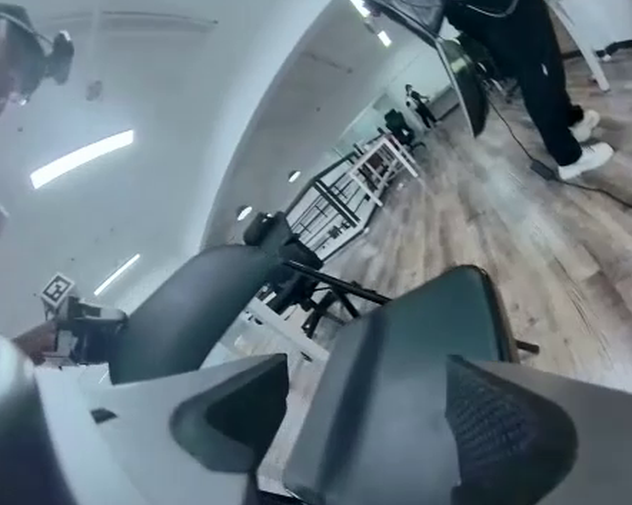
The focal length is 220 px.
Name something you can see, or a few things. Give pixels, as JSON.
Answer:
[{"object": "seat", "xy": [389, 391]}]

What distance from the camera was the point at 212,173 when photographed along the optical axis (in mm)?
3838

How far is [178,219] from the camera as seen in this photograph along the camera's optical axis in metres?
5.111

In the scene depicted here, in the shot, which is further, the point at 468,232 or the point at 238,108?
the point at 238,108

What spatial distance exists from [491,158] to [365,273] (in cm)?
148.1

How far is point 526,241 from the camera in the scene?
1.990ft

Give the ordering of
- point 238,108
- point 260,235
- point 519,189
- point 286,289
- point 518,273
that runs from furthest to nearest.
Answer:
point 238,108 → point 260,235 → point 286,289 → point 519,189 → point 518,273

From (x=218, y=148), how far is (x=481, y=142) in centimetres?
382.3

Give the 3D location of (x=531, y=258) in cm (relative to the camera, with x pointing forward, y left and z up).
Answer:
(54.9, -77.4, -2.1)

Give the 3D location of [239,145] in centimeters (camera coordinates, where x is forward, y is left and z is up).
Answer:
(334.7, 129.2, 172.5)

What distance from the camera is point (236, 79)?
100.16 inches

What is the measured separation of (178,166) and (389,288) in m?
4.582

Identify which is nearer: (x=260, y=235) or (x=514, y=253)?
(x=514, y=253)

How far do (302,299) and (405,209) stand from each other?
59.89 inches

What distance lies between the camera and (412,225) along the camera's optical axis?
68.15 inches

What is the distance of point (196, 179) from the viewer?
13.292 ft

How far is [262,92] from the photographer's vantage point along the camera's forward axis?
2564mm

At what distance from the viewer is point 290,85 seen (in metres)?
5.473
